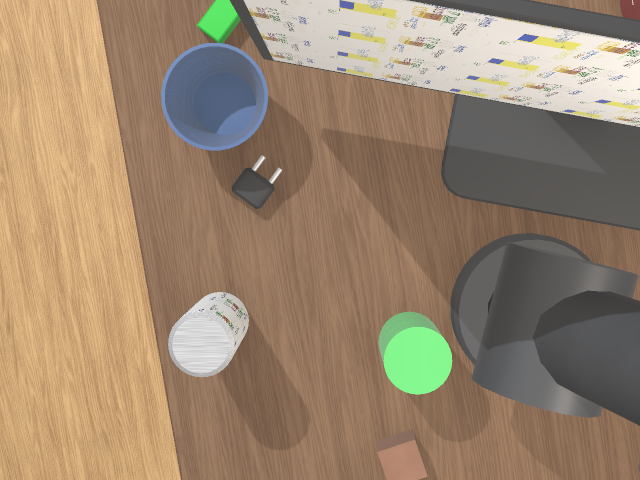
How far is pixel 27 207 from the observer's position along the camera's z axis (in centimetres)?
176.8

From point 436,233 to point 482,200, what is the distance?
5.2cm

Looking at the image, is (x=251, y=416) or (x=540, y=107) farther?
(x=251, y=416)

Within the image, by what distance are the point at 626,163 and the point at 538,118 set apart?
90mm

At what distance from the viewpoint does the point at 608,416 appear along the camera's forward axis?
87.3cm

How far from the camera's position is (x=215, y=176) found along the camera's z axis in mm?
863

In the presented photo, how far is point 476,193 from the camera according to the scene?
0.851 m

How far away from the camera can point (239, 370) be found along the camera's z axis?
0.875 metres

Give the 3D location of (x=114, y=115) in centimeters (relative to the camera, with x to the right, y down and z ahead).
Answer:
(-38.6, -23.4, 175.4)

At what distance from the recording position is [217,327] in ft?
2.419

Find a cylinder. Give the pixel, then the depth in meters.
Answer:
(414, 353), 0.782 meters

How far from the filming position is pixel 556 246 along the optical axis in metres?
0.828

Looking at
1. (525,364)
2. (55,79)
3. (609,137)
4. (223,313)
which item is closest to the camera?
(525,364)

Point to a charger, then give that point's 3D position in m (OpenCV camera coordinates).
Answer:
[254,185], at (-0.059, -0.049, 0.841)

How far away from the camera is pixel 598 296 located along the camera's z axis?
0.686m

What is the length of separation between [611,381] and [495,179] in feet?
0.890

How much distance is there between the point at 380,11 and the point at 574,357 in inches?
12.68

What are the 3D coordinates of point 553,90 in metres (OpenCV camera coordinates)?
(0.156, -0.100, 0.624)

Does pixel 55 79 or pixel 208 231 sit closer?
pixel 208 231
